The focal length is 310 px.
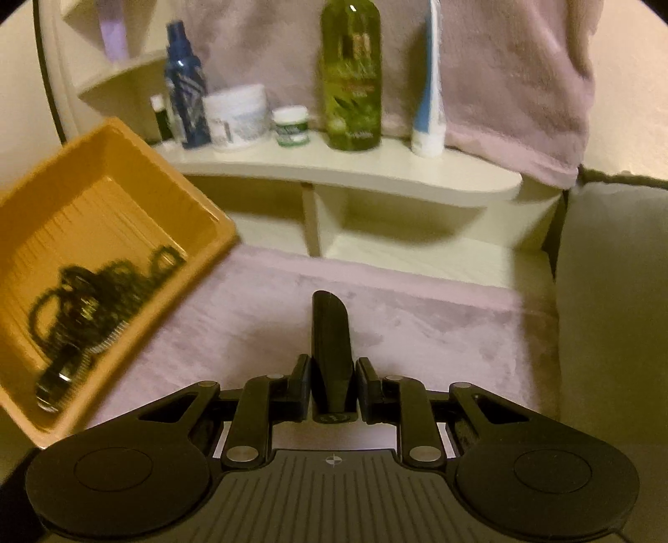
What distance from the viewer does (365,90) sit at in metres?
0.208

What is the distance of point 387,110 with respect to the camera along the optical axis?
245 mm

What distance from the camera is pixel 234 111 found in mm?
247

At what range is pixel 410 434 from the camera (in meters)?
0.063

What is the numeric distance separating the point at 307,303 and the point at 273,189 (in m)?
0.183

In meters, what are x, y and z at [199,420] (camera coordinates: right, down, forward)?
(-0.032, 0.033, 0.067)

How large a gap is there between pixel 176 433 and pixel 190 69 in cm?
33.4

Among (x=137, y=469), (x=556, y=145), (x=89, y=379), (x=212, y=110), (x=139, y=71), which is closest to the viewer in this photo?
(x=137, y=469)

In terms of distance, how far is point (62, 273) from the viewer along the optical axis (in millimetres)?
226

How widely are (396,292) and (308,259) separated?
0.090 metres

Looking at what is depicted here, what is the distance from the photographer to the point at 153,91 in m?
0.328

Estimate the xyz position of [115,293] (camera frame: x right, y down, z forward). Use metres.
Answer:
(-0.202, 0.006, 0.242)

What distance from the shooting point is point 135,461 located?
4.6cm

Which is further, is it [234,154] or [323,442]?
[234,154]

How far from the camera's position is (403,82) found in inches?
8.73

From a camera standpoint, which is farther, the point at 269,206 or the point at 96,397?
the point at 269,206

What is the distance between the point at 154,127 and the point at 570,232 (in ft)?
1.759

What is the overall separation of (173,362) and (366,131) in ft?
0.798

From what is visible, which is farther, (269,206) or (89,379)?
(269,206)

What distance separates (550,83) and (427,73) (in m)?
0.109

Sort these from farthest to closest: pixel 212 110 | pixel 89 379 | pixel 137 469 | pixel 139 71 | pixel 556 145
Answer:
pixel 139 71 → pixel 212 110 → pixel 556 145 → pixel 89 379 → pixel 137 469

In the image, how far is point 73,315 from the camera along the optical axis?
0.213 metres

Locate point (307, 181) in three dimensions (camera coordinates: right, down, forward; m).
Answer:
(-0.019, -0.086, 0.247)
